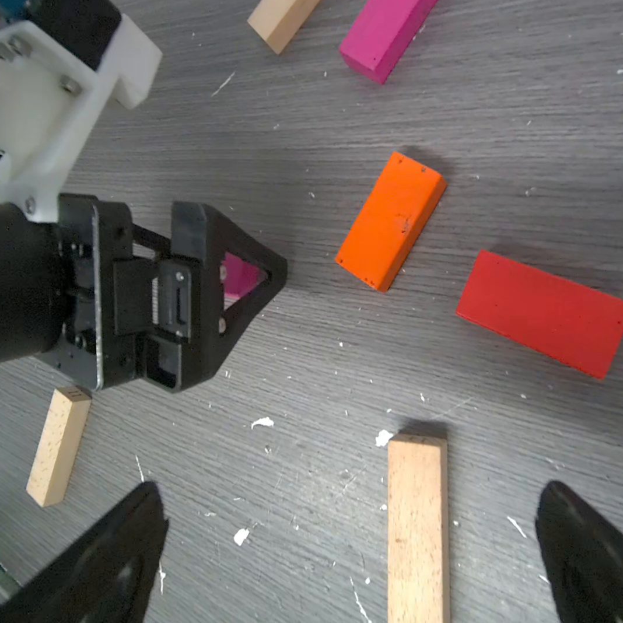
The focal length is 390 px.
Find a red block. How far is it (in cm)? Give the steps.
Position in the image: (543, 310)
Edge pixels: (529, 346), (558, 277)
Size in the image = sqrt((558 - 529)**2 + (346 - 277)**2) = 75 px
Physical size ~ 2.9 cm
Depth = focal length * physical size / size in the image = 390 * 2.9 / 75 = 15.1 cm
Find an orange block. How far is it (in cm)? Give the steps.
Position in the image: (410, 186)
Edge pixels: (358, 277), (422, 165)
Size in the image = sqrt((422 - 358)**2 + (277 - 165)**2) = 129 px
Physical size ~ 5.9 cm
Depth = focal length * physical size / size in the image = 390 * 5.9 / 129 = 17.8 cm
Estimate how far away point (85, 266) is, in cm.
14.3
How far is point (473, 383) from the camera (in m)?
0.180
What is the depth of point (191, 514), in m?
0.240
